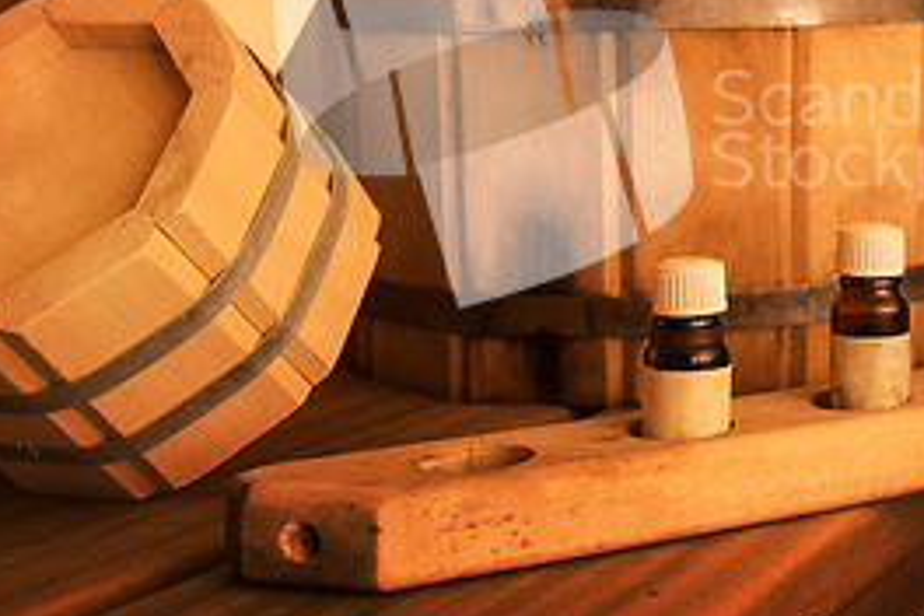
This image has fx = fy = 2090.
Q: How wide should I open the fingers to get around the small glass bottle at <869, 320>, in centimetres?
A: 2.4 cm.
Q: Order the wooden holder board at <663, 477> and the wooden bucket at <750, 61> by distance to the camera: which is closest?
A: The wooden holder board.
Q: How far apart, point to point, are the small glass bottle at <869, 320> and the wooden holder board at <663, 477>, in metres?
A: 0.100 m.
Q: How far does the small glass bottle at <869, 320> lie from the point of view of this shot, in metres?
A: 0.676 m.
